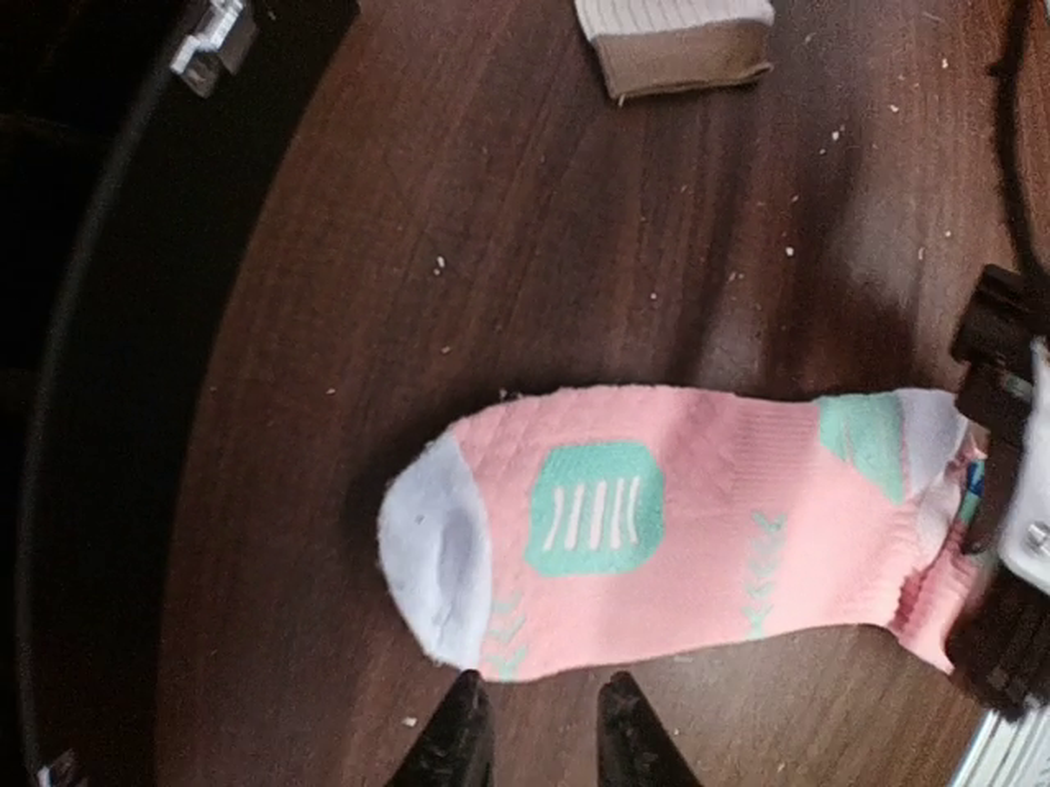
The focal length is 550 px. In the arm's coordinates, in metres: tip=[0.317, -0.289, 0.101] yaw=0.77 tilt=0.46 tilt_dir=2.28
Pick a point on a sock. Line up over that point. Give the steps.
Sock: pixel (593, 525)
Where the gripper would land: (537, 594)
Error right in the image ≈ 0.017 m
Error up in the image ≈ 0.021 m
Image right, in the arm's axes = (cos(yaw), sin(yaw)) = (cos(0.77), sin(0.77)) = (0.718, 0.696)
Image up, in the arm's axes = (-sin(yaw), cos(yaw)) = (-0.696, 0.718)
Move = error right * image right + error up * image up = 0.017 * (0.718, 0.696) + 0.021 * (-0.696, 0.718) = (-0.002, 0.027) m
New position = tip + move = (0.317, -0.289) + (-0.002, 0.027) = (0.315, -0.262) m
Length of the move = sqrt((-0.002)^2 + 0.027^2) = 0.027 m
Already lined up (within 0.02 m)? 0.027 >= 0.02, so no
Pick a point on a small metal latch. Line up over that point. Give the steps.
Small metal latch: pixel (220, 40)
Where the gripper would land: (537, 594)
Error right in the image ≈ -0.082 m
Error up in the image ≈ 0.147 m
Image right, in the arm's axes = (cos(yaw), sin(yaw)) = (cos(0.77), sin(0.77)) = (0.718, 0.696)
Image up, in the arm's axes = (-sin(yaw), cos(yaw)) = (-0.696, 0.718)
Move = error right * image right + error up * image up = -0.082 * (0.718, 0.696) + 0.147 * (-0.696, 0.718) = (-0.161, 0.048) m
New position = tip + move = (0.317, -0.289) + (-0.161, 0.048) = (0.156, -0.241) m
Length of the move = sqrt((-0.161)^2 + 0.048^2) = 0.168 m
Already lined up (within 0.02 m)? 0.168 >= 0.02, so no
